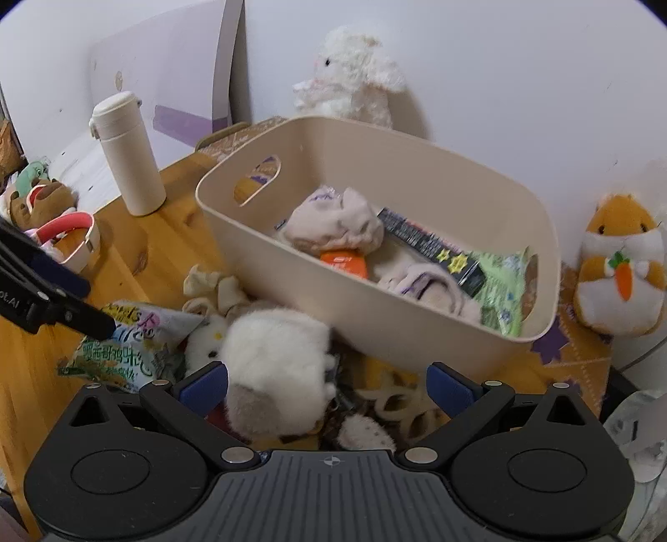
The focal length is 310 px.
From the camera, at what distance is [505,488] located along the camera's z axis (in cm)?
4.2

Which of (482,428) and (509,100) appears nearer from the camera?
(482,428)

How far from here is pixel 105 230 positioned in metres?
0.380

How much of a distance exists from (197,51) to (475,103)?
0.602 metres

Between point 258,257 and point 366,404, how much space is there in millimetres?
139

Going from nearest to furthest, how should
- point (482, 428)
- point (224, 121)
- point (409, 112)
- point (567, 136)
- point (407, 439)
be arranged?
point (482, 428) < point (407, 439) < point (567, 136) < point (409, 112) < point (224, 121)

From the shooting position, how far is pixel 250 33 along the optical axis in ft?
1.551

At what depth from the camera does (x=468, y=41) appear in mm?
278

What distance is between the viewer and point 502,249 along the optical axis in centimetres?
29.8

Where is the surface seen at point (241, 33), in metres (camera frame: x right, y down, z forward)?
(-0.198, -0.563, 0.484)

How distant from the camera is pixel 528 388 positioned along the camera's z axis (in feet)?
0.873

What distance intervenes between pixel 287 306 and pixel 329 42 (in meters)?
0.357

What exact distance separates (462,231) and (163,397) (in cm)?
33.2

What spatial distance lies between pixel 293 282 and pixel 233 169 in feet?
0.457

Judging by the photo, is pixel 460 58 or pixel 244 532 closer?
pixel 244 532

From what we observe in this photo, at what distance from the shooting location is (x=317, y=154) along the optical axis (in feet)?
1.180

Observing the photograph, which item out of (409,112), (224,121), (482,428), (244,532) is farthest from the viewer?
(224,121)

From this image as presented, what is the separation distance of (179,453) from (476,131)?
46.9 cm

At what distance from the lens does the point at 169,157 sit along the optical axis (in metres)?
0.787

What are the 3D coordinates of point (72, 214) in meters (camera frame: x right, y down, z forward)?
(-0.425, -0.127, 0.364)

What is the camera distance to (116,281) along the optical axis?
0.326 metres

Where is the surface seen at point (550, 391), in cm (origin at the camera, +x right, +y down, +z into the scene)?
(6.7, 3.1, 7.5)

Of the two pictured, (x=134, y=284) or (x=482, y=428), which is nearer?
(x=482, y=428)
